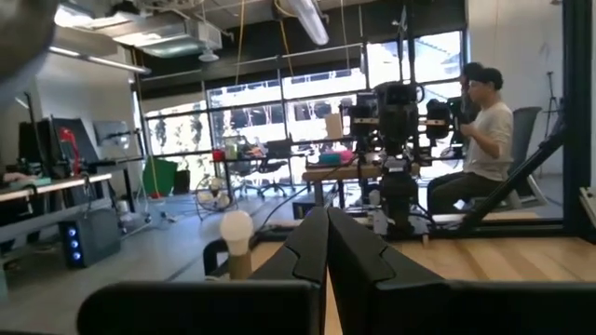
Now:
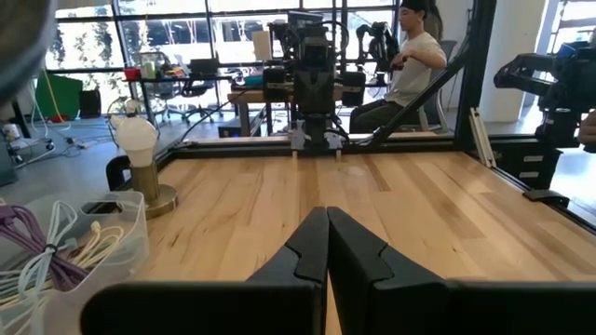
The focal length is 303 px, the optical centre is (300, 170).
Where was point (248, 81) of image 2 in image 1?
[321, 159]
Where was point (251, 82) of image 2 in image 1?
[325, 160]
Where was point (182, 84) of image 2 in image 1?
[259, 162]
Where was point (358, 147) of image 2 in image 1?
[446, 232]
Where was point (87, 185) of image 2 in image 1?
[173, 257]
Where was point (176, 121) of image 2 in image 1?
[252, 196]
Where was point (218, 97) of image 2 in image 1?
[290, 172]
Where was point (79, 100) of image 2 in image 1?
[173, 179]
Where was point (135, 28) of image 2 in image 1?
[221, 116]
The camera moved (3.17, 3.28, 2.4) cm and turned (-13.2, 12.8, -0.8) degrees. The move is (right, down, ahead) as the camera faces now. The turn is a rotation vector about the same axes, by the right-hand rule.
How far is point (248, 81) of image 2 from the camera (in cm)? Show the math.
Match in image 1: (321, 159)
Lens distortion: small
With the camera's turn undone = (321, 159) rotated by (13.2, -12.8, 0.8) degrees = (253, 86)
Shift in x = 253 − 248 = 5 px, too small to triangulate
Depth by eye ≈ 216.3 cm
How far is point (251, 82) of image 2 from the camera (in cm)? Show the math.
Match in image 1: (325, 160)
Lens distortion: small
With the camera's turn undone = (325, 160) rotated by (13.2, -12.8, 0.8) degrees = (257, 88)
Shift in x = 257 − 251 = 6 px, too small to triangulate
Depth by eye ≈ 215.6 cm
